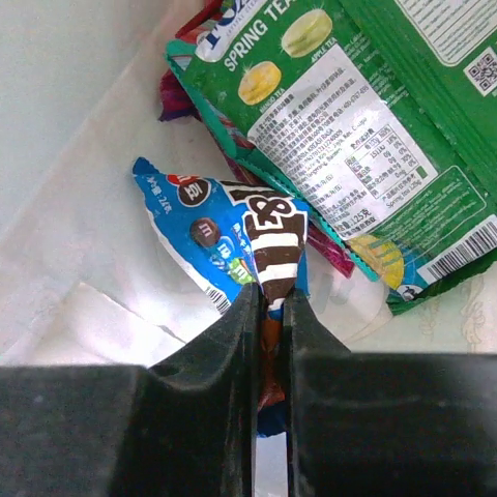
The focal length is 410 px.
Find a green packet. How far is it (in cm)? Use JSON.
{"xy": [290, 69], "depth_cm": 13.9}
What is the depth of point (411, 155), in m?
0.145
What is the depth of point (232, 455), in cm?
7.5
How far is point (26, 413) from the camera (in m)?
0.031
